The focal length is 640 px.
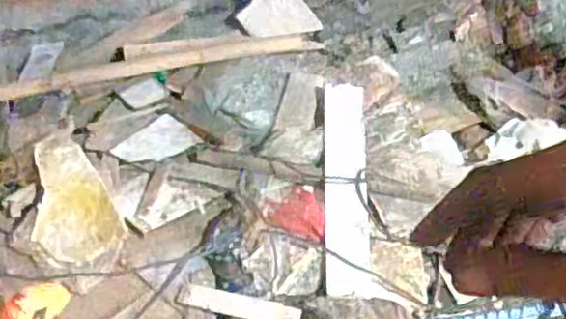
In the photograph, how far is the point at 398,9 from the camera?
6.764 ft

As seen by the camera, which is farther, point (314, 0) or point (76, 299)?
point (314, 0)

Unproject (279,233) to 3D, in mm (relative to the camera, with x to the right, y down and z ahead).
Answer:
(-7, 165, 1430)

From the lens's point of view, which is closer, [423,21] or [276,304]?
[276,304]

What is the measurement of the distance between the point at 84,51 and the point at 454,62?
1.068 metres

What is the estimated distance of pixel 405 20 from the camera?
6.598 feet

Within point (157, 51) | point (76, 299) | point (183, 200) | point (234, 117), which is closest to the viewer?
point (76, 299)

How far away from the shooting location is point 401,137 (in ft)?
5.403

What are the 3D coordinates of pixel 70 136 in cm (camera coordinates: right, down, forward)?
(-48.5, -5.1, 154.1)

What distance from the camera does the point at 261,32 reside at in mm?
1975

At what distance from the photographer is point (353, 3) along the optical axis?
204.0 cm

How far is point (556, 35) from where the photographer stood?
75.39 inches

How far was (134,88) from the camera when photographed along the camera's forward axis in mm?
1798

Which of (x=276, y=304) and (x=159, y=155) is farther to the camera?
(x=159, y=155)

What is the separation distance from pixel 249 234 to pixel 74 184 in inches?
15.12

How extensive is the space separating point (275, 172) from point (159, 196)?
0.275m

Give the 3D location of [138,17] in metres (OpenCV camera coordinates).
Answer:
(-0.416, -0.410, 1.941)

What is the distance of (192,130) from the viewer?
164.4 cm

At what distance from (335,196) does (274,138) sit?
0.235 metres

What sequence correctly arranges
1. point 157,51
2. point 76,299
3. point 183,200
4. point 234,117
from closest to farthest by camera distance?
point 76,299
point 183,200
point 234,117
point 157,51

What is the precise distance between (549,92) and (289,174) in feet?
2.479

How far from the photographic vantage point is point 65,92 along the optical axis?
1.792 m

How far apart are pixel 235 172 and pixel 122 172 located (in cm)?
25.6
